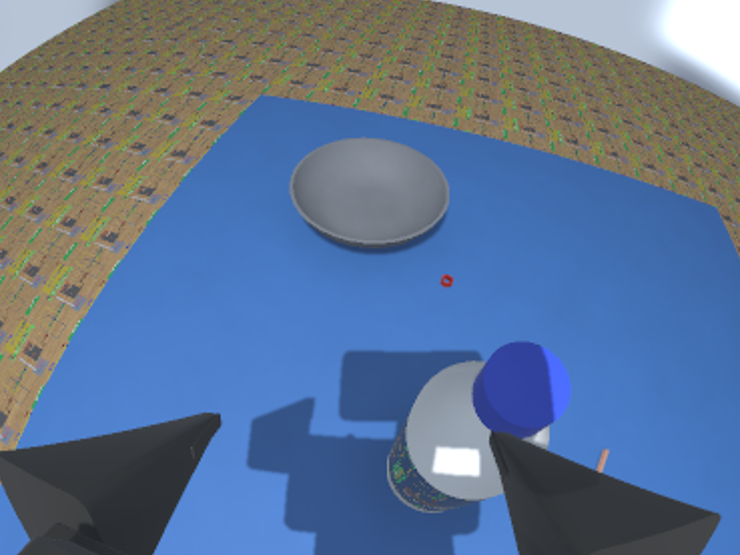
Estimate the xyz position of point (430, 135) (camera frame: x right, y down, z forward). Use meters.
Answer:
(0.072, -0.173, 0.464)

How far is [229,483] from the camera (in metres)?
0.227

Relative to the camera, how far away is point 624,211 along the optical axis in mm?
409

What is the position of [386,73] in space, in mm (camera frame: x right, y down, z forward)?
(91, -1318, 2367)

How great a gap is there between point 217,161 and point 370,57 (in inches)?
99.95

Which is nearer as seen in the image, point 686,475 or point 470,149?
point 686,475

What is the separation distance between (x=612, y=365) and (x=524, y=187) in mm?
221

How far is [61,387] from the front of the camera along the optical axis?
245mm

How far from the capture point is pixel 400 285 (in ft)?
1.079

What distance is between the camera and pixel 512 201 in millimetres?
401

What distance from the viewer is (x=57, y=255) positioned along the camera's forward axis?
1.332 m

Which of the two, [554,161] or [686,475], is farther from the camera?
[554,161]

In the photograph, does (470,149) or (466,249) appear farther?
(470,149)

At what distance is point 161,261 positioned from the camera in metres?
0.325

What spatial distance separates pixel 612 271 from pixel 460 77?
250.0cm

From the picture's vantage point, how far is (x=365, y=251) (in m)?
0.348

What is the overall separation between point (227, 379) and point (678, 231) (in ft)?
1.696
